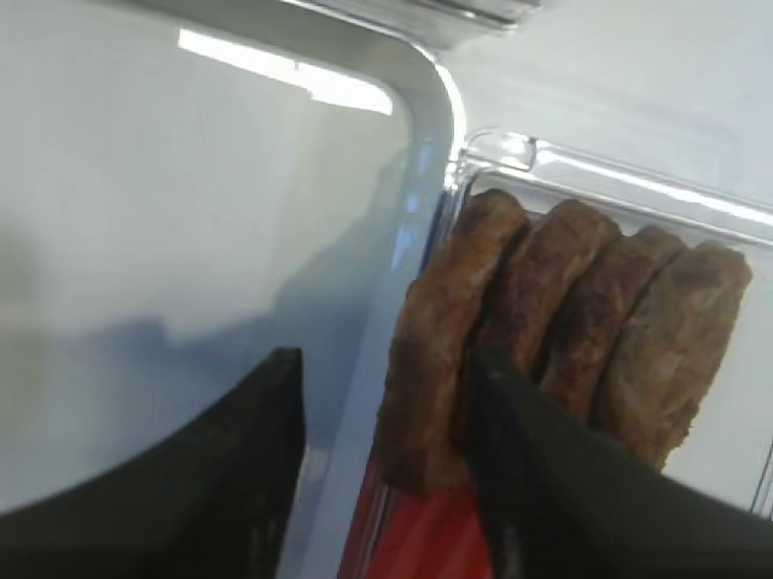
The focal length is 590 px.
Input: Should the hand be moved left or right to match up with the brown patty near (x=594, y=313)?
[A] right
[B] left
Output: A
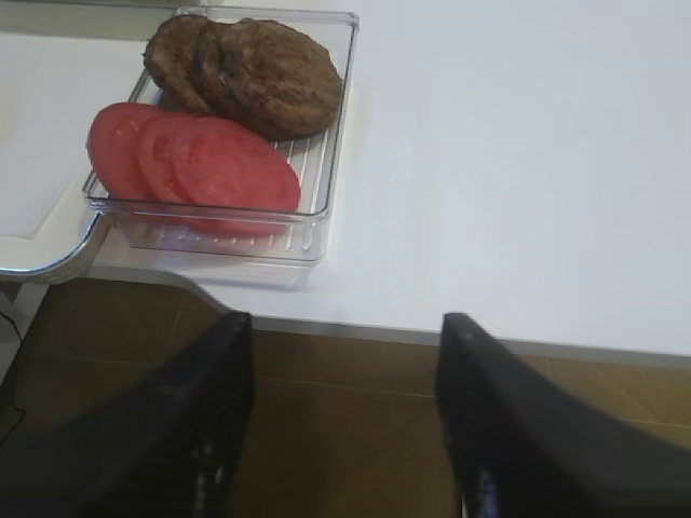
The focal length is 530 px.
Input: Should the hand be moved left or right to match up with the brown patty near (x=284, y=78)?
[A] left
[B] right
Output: A
